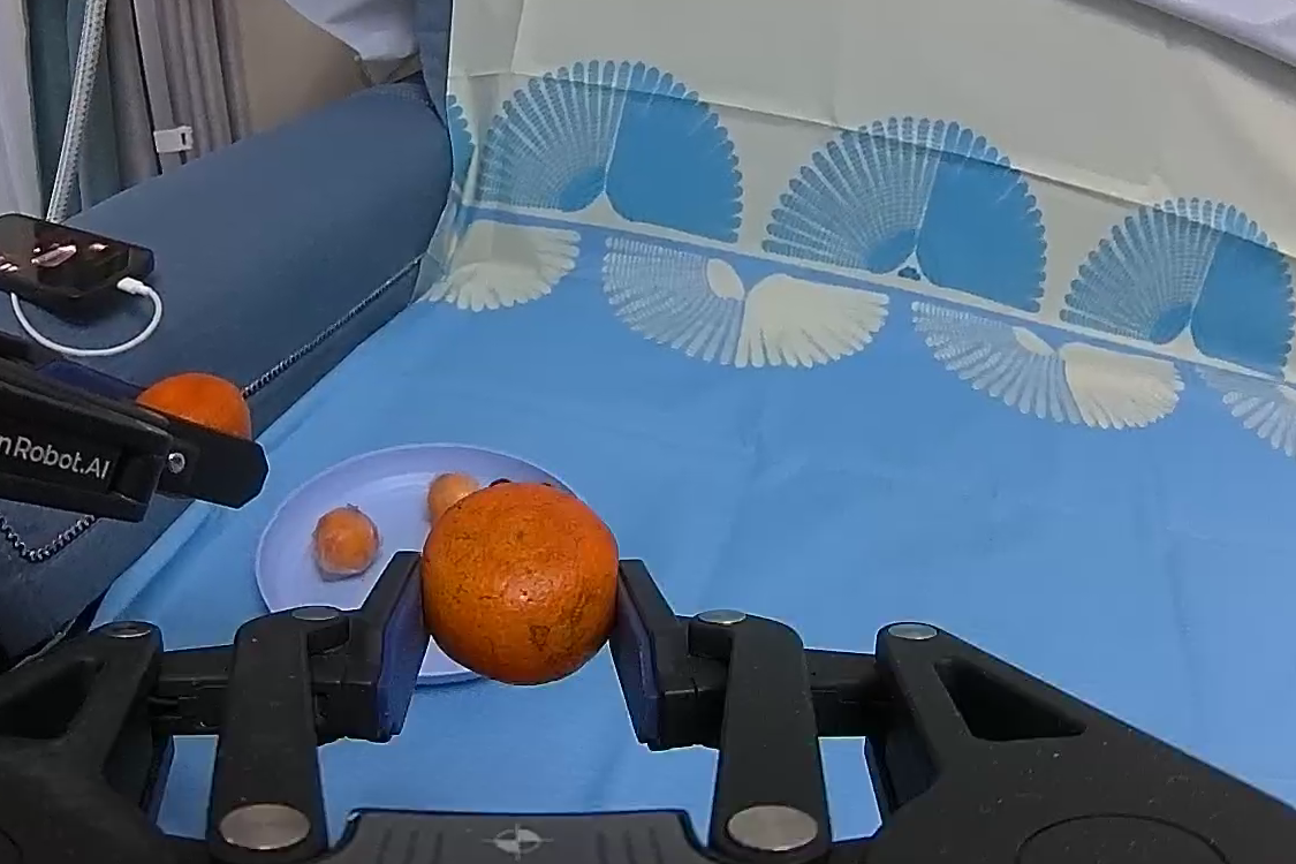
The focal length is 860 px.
Input: Tell me if the orange at pixel (517, 571) would slide into a 10 millimeters opening without touching the sides.
1. No 2. Yes
Output: 1
Input: In terms of depth, which comes first from the camera: the plate at pixel (384, 484) or the orange at pixel (517, 571)?
1. the orange 2. the plate
Output: 1
Input: what is distance between the plate at pixel (384, 484) and the phone at pixel (51, 265)
1. 171 millimeters 2. 264 millimeters 3. 628 millimeters 4. 407 millimeters
Output: 2
Input: I want to know how far the phone at pixel (51, 265) is from the camera.
1. 346 millimeters 2. 492 millimeters
Output: 2
